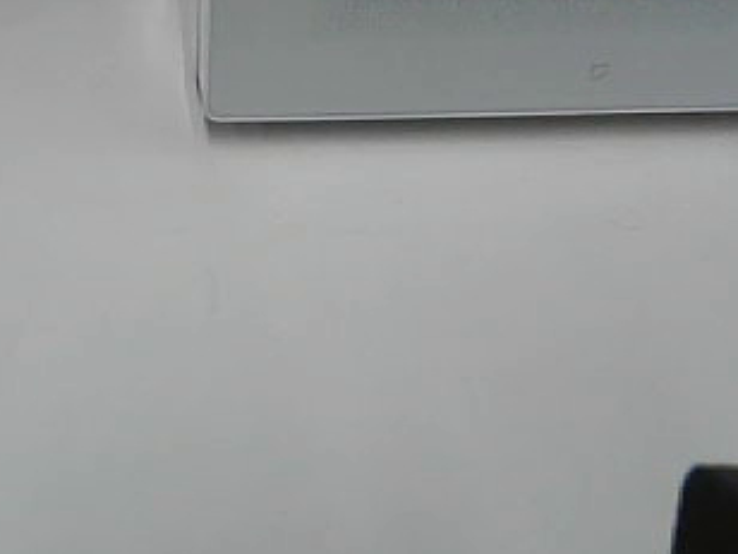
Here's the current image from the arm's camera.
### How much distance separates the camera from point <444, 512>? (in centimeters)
42.5 centimeters

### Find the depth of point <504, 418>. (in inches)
18.0 inches

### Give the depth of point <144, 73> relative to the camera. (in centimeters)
57.3 centimeters

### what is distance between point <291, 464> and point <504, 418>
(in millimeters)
85 millimeters

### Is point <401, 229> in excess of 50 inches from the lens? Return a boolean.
False

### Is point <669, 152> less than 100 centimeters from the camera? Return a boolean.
True

